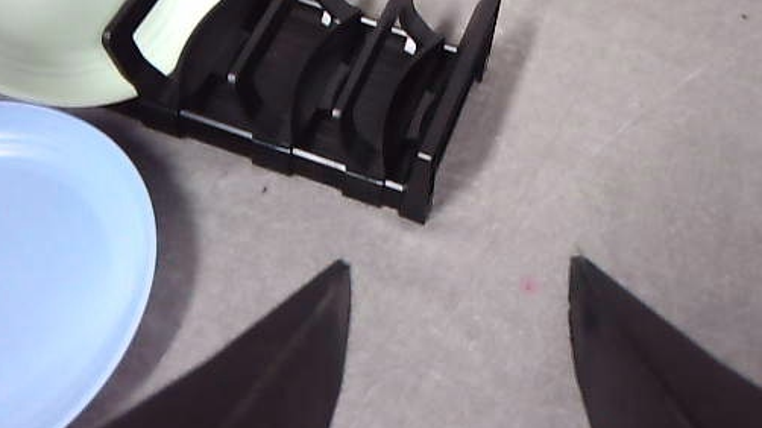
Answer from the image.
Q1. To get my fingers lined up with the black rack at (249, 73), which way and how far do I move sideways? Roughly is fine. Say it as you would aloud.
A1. Left one hundred eight millimetres.

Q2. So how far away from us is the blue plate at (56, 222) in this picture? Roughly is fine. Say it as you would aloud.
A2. Three hundred sixty-five millimetres.

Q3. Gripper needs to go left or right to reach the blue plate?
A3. Left.

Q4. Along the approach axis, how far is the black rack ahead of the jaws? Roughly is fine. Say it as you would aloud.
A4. Two hundred thirty-five millimetres.

